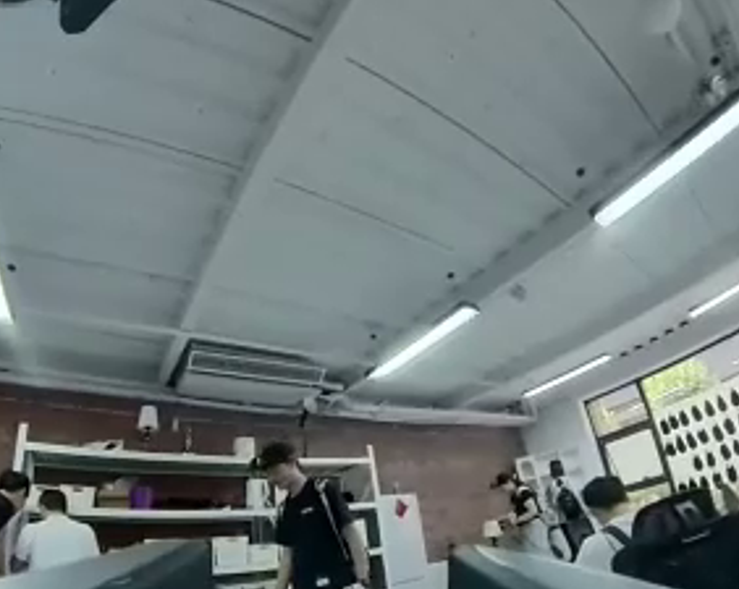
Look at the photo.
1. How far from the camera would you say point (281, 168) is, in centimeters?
Estimated at 209.7 cm.
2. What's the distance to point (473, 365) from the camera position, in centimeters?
That's 485.7 cm.
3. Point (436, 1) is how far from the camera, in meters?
Around 1.506 m.
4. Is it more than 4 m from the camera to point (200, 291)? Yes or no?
No
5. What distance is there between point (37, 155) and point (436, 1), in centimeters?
Roughly 203.2 cm.
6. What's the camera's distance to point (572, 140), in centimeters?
It's roughly 221.0 cm from the lens.
